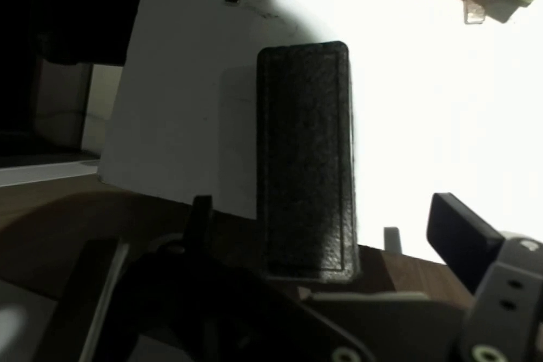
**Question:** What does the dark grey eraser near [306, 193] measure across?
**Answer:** 0.051 metres

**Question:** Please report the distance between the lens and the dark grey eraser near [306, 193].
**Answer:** 0.210 metres

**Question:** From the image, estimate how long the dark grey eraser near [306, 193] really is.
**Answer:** 0.126 metres

